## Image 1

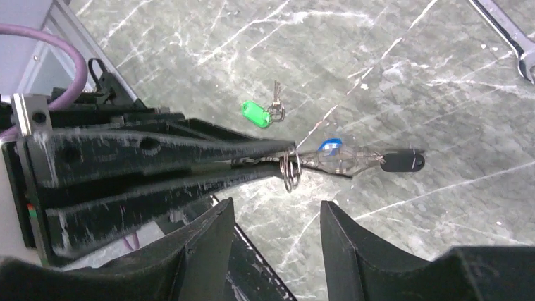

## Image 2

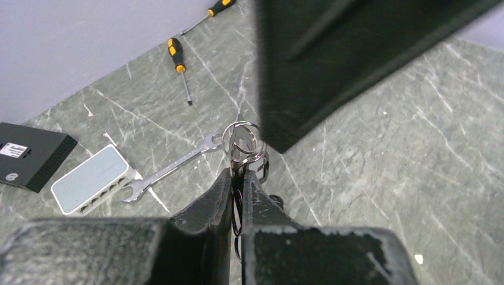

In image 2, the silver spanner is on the left.
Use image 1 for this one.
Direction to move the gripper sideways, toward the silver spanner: right.
